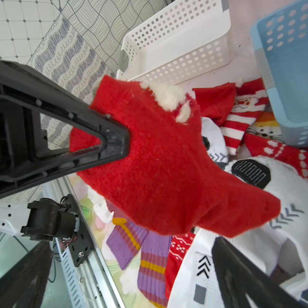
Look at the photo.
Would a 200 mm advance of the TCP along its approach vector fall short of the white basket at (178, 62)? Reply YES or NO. YES
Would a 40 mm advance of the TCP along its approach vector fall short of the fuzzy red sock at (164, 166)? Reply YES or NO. NO
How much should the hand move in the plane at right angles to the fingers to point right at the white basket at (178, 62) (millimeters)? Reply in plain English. 111 mm right and 81 mm up, then it's aligned.
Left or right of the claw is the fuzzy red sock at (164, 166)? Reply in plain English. It's right for the fuzzy red sock at (164, 166).
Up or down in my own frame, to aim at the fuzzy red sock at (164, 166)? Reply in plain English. Needs to go up.
